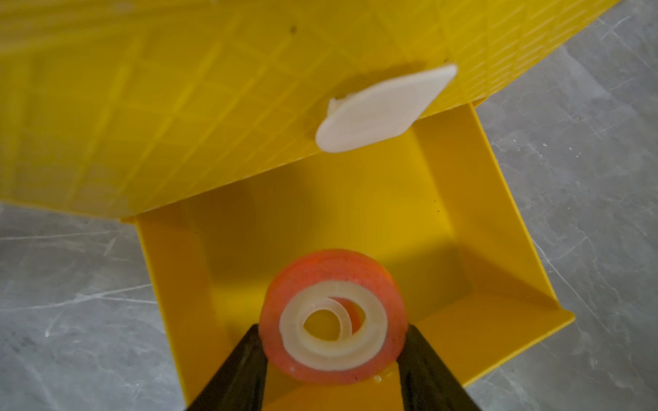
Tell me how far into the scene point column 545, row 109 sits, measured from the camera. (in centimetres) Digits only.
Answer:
24.0
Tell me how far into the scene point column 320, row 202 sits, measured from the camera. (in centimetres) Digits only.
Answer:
18.2
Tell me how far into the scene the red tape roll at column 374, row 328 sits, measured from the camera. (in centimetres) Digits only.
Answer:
8.7
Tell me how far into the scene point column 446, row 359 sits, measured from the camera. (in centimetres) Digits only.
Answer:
13.5
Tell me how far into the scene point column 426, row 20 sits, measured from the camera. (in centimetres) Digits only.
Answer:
5.4
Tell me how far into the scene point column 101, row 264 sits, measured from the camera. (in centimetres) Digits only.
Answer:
15.5
